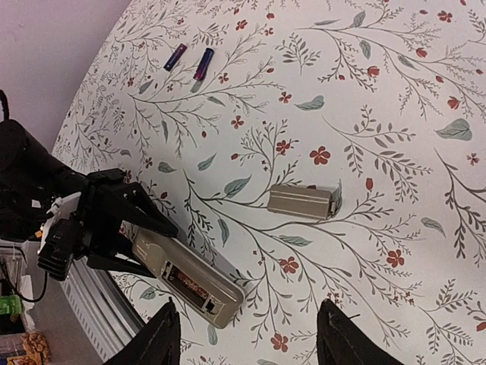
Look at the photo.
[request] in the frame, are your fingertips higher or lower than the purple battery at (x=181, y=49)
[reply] Lower.
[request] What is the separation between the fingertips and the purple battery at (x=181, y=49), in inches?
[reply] 13.2 in.
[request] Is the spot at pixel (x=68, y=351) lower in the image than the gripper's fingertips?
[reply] Yes.
